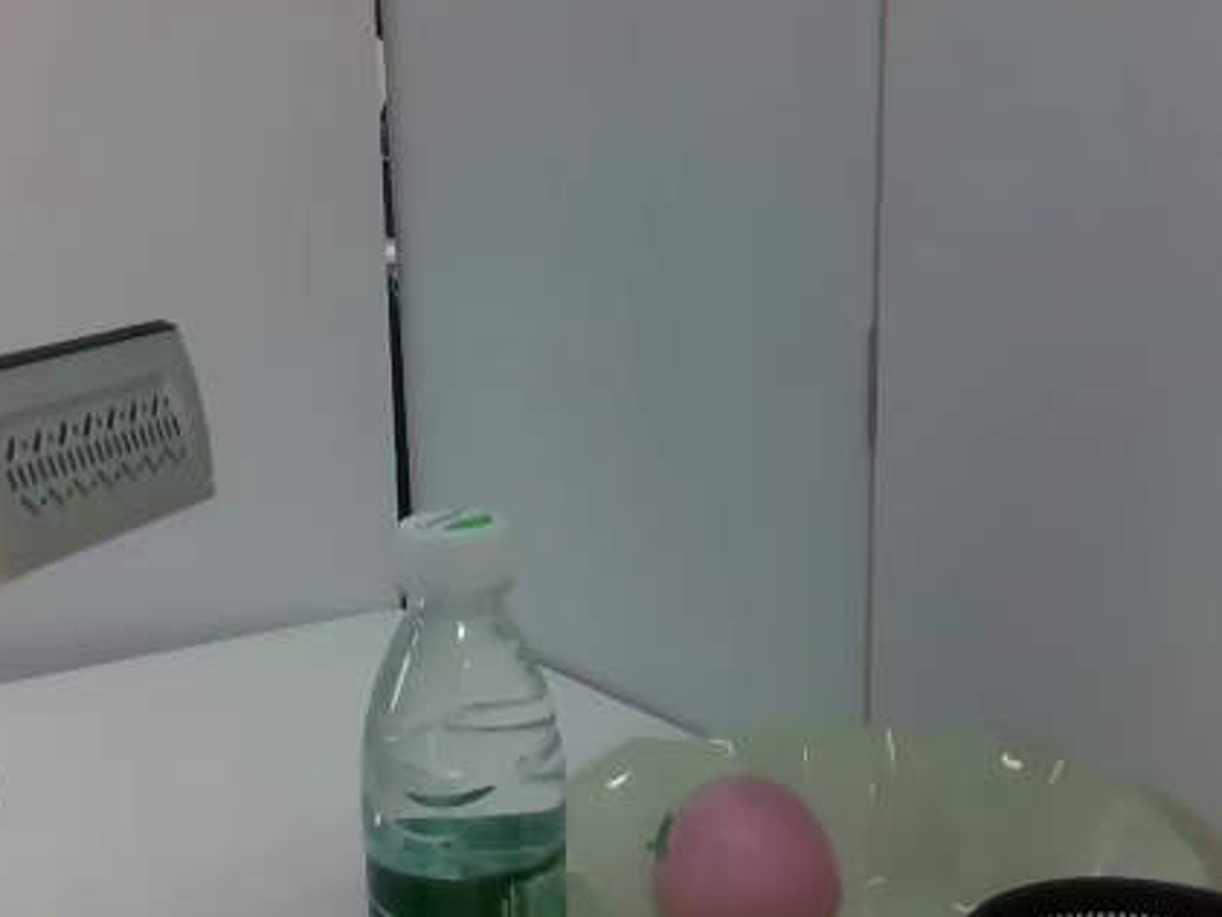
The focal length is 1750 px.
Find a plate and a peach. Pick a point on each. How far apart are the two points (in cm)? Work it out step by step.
Plate: pixel (1040, 834), depth: about 63.0 cm
Peach: pixel (744, 872), depth: about 58.5 cm
Gap in the image plane: about 11.1 cm
Depth gap = 63.0 - 58.5 = 4.5 cm
Distance = sqrt(gap in the image plane^2 + depth gap^2) = sqrt(11.1^2 + 4.5^2) = 12.0 cm
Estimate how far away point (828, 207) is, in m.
0.697
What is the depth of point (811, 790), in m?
0.673
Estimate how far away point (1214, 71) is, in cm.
54.4
